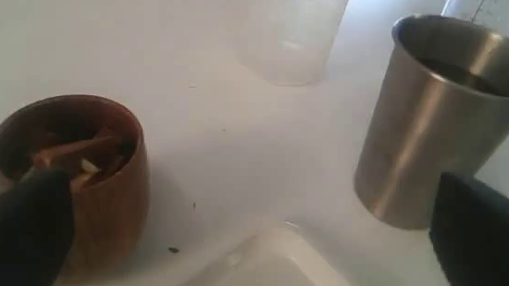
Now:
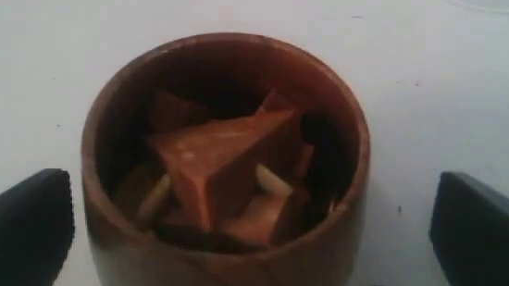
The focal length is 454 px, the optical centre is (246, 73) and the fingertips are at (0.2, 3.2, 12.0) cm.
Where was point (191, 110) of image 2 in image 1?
[53, 138]
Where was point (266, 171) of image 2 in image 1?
[87, 161]
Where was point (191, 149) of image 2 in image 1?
[47, 149]
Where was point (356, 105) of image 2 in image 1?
[140, 128]
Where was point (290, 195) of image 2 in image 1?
[97, 172]
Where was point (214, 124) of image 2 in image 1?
[65, 143]
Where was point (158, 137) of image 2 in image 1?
[31, 149]
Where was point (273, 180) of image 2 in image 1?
[90, 166]
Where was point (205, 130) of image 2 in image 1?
[59, 145]
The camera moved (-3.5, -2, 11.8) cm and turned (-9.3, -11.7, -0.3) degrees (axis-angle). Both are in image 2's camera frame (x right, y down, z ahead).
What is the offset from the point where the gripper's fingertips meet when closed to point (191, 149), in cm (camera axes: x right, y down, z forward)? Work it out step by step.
Match in image 1: (47, 149)
Lens distortion: small
Corrected for the turn = (47, 149) rotated by (9.3, 11.7, 0.3) degrees = (152, 71)
Disparity in y = 71 − 149 = -78 px
Pixels from centre = 71 − 73 = -2 px
Depth = (focal length × move down − pixels from centre × move ahead) / disparity = (454 × (-2) − (-2) × 11.8) / (-78) = (-908 − (-23.6)) / (-78) = -884.4 / (-78) = 11.3 cm
Right of the camera = (x − centre x) × depth / focal length = (191 − 246) × 11.3 / 454 = -1.4 cm
Down from the camera = (y − centre y) × depth / focal length = (149 − 73) × 11.3 / 454 = 1.9 cm
Offset = (right, down, depth) − fingertips = (-1.4, 1.9, 11.3) − (0.2, 3.2, 12.0) = (-1.6, -1.3, -0.7) cm
Between the fingers? maybe
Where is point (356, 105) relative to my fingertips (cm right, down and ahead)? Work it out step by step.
Match in image 1: (140, 128)
Lens distortion: small
Corrected for the turn = (140, 128) rotated by (9.3, 11.7, 0.3) degrees = (235, 53)
Disparity in x = 235 − 356 = -121 px
Pixels from centre = 235 − 246 = -11 px
Depth = (focal length × move right − pixels from centre × move ahead) / disparity = (454 × (-3.5) − (-11) × 11.8) / (-121) = (-1589 − (-129.8)) / (-121) = -1459.2 / (-121) = 12.1 cm
Right of the camera = (x − centre x) × depth / focal length = (356 − 246) × 12.1 / 454 = 2.9 cm
Down from the camera = (y − centre y) × depth / focal length = (105 − 73) × 12.1 / 454 = 0.9 cm
Offset = (right, down, depth) − fingertips = (2.9, 0.9, 12.1) − (0.2, 3.2, 12.0) = (2.7, -2.3, 0.1) cm
Between the fingers? no
